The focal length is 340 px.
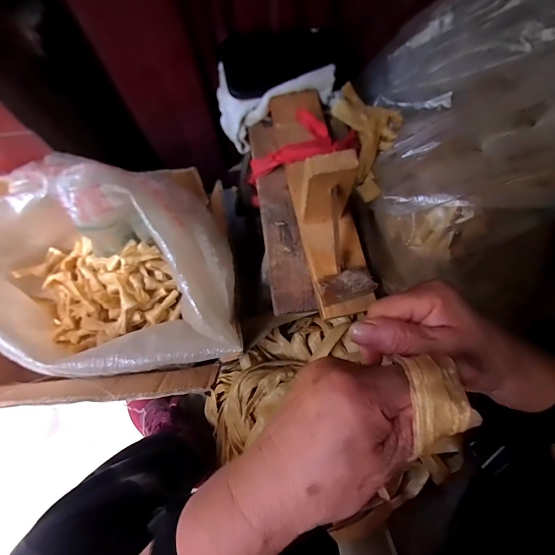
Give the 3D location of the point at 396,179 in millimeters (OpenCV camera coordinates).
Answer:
(146, -120, 415)

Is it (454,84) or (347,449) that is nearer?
(347,449)

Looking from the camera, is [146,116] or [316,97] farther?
[146,116]

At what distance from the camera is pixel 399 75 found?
0.523m

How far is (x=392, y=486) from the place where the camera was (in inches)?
23.39

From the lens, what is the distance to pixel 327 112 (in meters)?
0.439

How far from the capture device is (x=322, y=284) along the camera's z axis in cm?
35.0

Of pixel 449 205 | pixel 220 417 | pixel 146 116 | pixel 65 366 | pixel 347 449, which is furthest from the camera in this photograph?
pixel 220 417

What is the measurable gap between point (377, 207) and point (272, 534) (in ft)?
1.157

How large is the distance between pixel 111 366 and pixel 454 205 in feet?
1.312

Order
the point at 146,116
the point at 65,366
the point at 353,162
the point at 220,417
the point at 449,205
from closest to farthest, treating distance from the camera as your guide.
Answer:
the point at 353,162, the point at 65,366, the point at 449,205, the point at 146,116, the point at 220,417

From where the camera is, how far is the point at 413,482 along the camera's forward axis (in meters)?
0.586

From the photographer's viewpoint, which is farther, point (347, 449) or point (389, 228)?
point (389, 228)

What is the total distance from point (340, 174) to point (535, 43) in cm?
31.4

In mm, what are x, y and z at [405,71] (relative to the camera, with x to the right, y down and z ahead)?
(196, -314, 517)

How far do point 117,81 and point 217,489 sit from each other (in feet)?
1.631

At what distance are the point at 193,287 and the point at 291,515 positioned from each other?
243 mm

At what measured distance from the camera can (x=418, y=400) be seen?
16.9 centimetres

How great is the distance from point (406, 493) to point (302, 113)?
62.5 cm

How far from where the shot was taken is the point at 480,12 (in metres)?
0.400

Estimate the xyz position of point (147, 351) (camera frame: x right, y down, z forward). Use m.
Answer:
(-0.138, 0.079, 0.360)

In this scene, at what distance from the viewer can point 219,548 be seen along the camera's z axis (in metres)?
0.159

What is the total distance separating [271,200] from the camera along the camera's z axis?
41.0 centimetres
